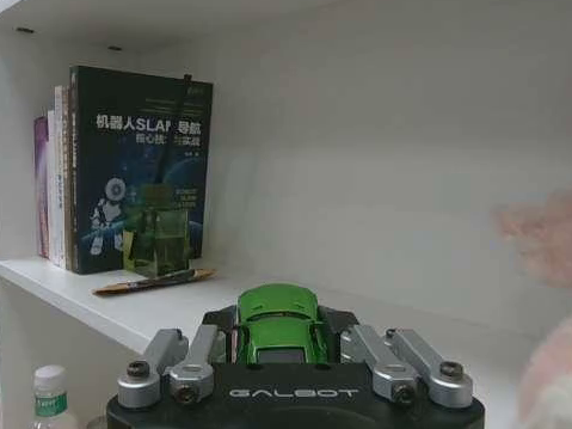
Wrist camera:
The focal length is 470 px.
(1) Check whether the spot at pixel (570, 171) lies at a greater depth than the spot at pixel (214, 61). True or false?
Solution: False.
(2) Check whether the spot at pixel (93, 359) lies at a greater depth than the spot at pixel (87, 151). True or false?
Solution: True.
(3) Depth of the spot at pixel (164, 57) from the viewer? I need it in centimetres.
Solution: 73.6
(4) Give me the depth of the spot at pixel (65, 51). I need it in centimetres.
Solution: 68.6
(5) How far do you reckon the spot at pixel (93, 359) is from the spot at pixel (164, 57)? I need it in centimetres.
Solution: 51.2
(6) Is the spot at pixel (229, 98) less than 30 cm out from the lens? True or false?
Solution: False.
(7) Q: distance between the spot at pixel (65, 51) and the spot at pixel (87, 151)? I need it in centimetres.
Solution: 22.5
